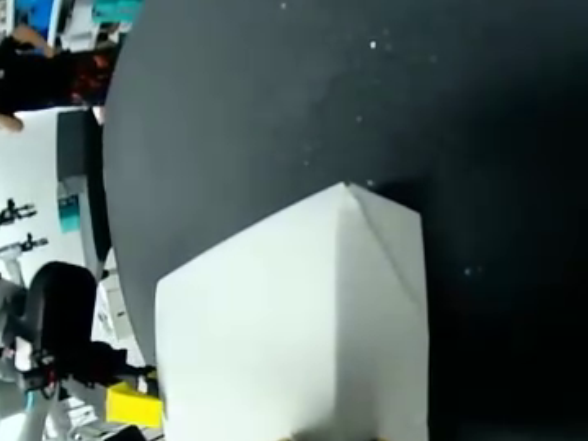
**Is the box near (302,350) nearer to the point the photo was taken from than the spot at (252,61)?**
yes

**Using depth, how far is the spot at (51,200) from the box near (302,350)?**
Roughly 351.4 cm.

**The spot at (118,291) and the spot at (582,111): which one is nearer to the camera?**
It's the spot at (582,111).

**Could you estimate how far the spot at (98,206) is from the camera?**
About 122.9 cm from the camera.

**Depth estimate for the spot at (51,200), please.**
Around 271.1 cm.

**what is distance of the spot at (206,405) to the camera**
Estimated at 14.8 cm.

